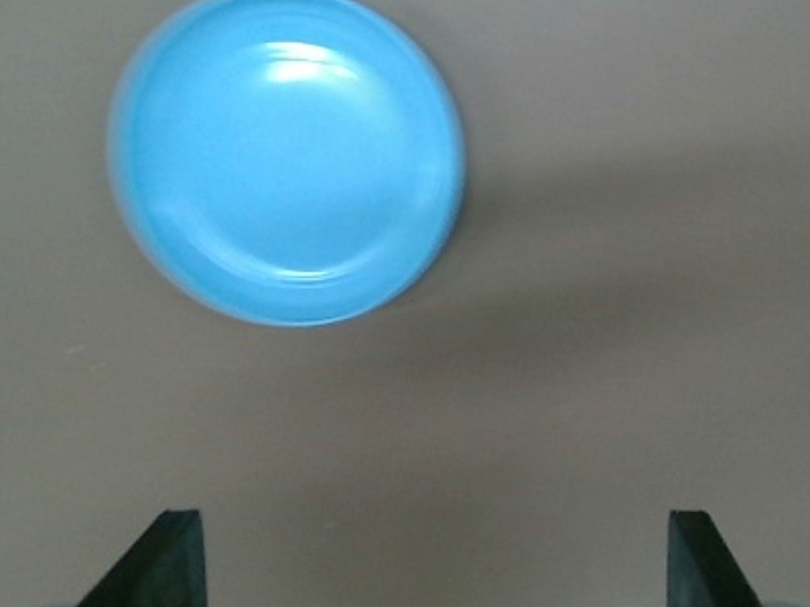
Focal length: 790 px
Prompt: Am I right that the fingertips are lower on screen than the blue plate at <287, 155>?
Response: Yep.

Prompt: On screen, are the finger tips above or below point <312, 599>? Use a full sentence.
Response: In the picture, the finger tips are above point <312, 599>.

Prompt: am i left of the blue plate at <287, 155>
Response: nope

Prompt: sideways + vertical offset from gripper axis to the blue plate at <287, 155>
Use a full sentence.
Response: The alignment correction needed for the blue plate at <287, 155> in the tool frame is 11.0 cm to the left and 8.0 cm up.

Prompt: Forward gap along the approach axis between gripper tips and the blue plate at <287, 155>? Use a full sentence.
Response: The approach depth from the fingertips to the blue plate at <287, 155> is about 31.4 cm.

